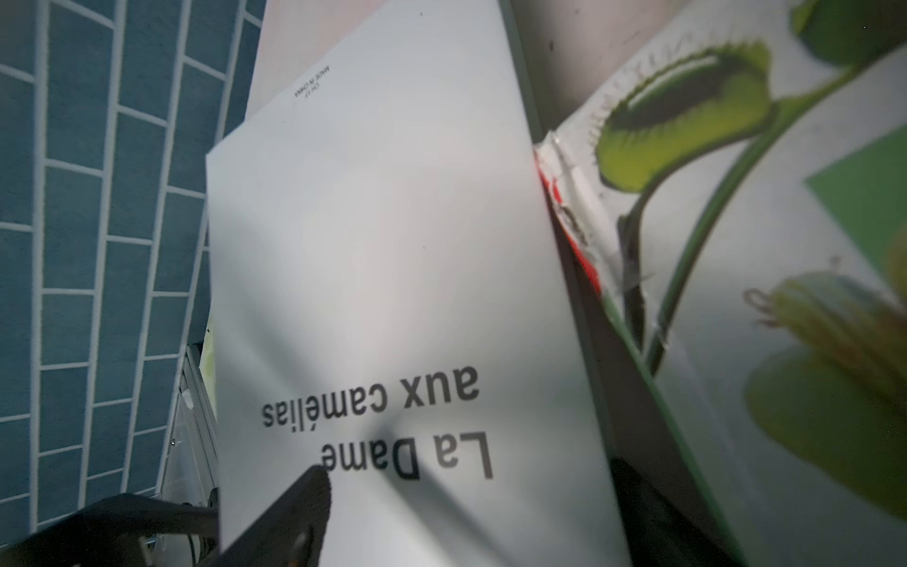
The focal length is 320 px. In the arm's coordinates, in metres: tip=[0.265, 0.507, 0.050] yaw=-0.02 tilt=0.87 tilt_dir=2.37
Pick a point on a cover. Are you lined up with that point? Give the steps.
Cover: at (393, 246)
Where the gripper would land if lowered straight down: (461, 476)
Error right in the image ≈ -0.026 m
Error up in the image ≈ 0.068 m
Image right, in the arm's axes = (cos(yaw), sin(yaw)) = (cos(-0.02), sin(-0.02)) = (1.000, -0.020)
Image up, in the arm's axes = (-sin(yaw), cos(yaw)) = (0.020, 1.000)
Move = error right × image right + error up × image up = -0.026 × (1.000, -0.020) + 0.068 × (0.020, 1.000) = (-0.025, 0.069) m
Target = tip + move = (0.265, 0.507) + (-0.025, 0.069) = (0.240, 0.576) m
Distance to move = √((-0.025)² + 0.069²) = 0.073 m
Lined up (within 0.02 m)? 0.073 ≥ 0.02, so no
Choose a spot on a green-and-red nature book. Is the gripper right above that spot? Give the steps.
Green-and-red nature book: at (785, 294)
Where the gripper would land if lowered straight down: (461, 476)
Error right in the image ≈ 0.072 m
Error up in the image ≈ 0.047 m
Image right, in the arm's axes = (cos(yaw), sin(yaw)) = (cos(-0.02), sin(-0.02)) = (1.000, -0.020)
Image up, in the arm's axes = (-sin(yaw), cos(yaw)) = (0.020, 1.000)
Move = error right × image right + error up × image up = 0.072 × (1.000, -0.020) + 0.047 × (0.020, 1.000) = (0.073, 0.046) m
Target = tip + move = (0.265, 0.507) + (0.073, 0.046) = (0.338, 0.553) m
Distance to move = √(0.073² + 0.046²) = 0.086 m
Lined up (within 0.02 m)? 0.086 ≥ 0.02, so no
